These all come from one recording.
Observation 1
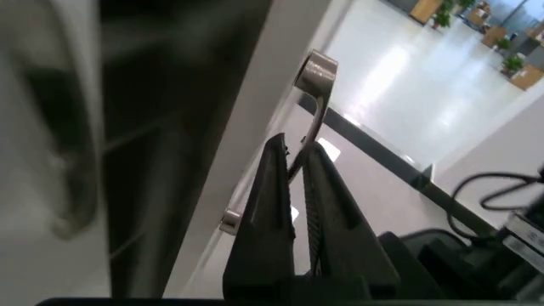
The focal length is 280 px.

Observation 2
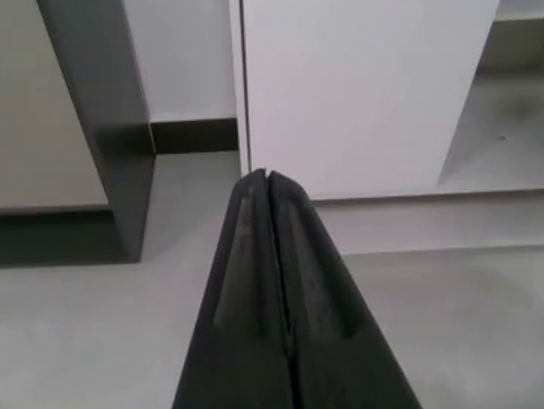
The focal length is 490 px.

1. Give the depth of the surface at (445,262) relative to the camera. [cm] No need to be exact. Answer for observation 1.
25
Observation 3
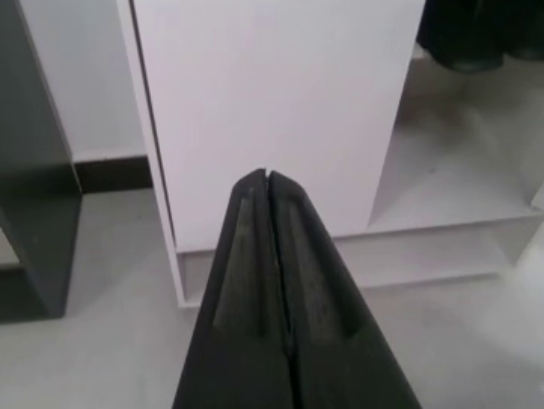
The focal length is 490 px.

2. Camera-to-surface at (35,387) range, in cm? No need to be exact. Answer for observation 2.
58
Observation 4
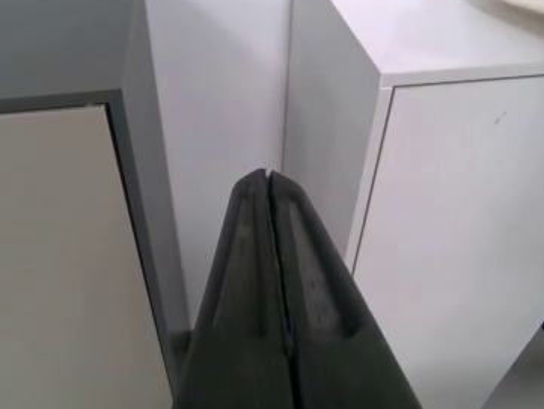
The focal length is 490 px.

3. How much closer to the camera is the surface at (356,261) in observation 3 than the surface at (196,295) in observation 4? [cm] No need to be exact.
16
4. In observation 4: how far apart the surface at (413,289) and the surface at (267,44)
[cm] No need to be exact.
30
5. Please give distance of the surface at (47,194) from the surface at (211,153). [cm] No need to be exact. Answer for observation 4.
33
